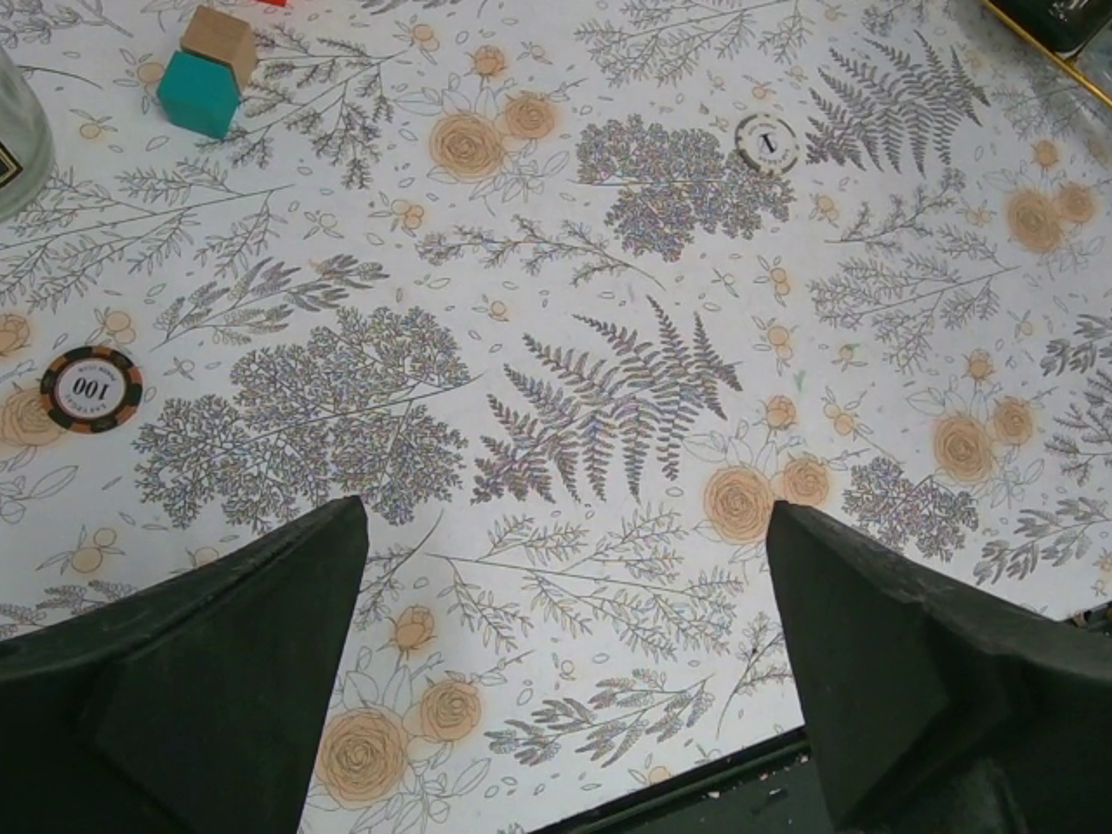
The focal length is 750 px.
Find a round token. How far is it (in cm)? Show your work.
Pixel: (765, 134)
Edge pixels: (743, 119), (791, 167)
Apparent size = sqrt((791 - 743)^2 + (167 - 119)^2) = 68 px
Real size: about 4.0 cm
Distance from the camera = focal length * real size / apparent size = 750 * 4.0 / 68 = 44.1 cm
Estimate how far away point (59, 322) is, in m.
0.33
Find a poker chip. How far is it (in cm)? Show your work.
Pixel: (89, 381)
Edge pixels: (92, 346), (92, 431)
Apparent size = 431 - 346 = 85 px
Real size: about 3.8 cm
Distance from the camera = focal length * real size / apparent size = 750 * 3.8 / 85 = 33.5 cm
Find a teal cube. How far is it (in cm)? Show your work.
Pixel: (197, 87)
Edge pixels: (187, 129), (210, 60)
Apparent size = sqrt((210 - 187)^2 + (129 - 60)^2) = 73 px
Real size: about 3.4 cm
Distance from the camera = focal length * real size / apparent size = 750 * 3.4 / 73 = 34.9 cm
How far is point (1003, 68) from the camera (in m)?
0.51
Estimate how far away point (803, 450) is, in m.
0.40
